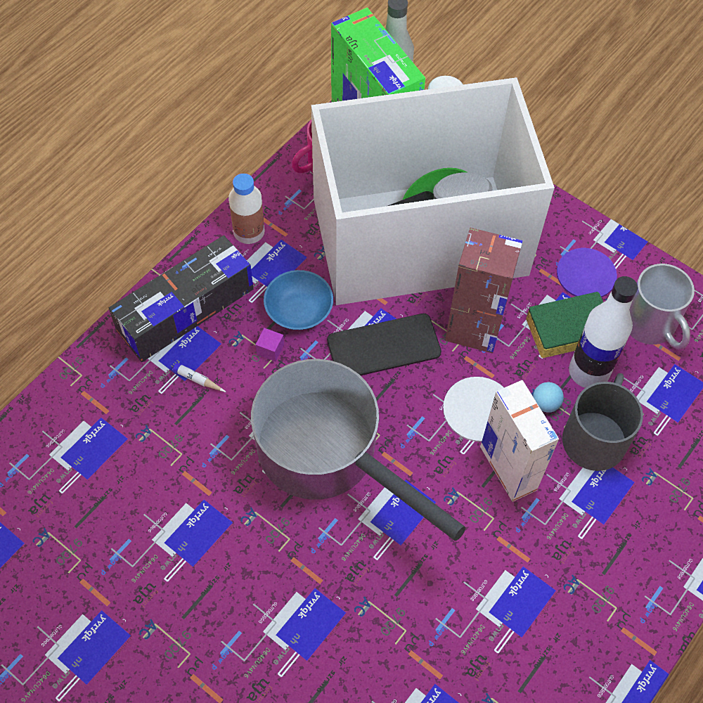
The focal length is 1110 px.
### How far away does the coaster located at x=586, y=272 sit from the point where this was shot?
5.6 feet

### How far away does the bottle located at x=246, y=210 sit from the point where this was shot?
5.4 feet

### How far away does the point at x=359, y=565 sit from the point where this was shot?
4.8 feet

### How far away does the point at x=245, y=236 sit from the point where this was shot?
5.6 feet

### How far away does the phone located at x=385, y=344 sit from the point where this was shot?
5.3 feet

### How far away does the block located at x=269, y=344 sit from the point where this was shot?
5.2 feet

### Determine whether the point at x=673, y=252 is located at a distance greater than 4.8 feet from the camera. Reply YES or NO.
YES

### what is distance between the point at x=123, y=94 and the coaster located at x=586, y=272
4.9 feet

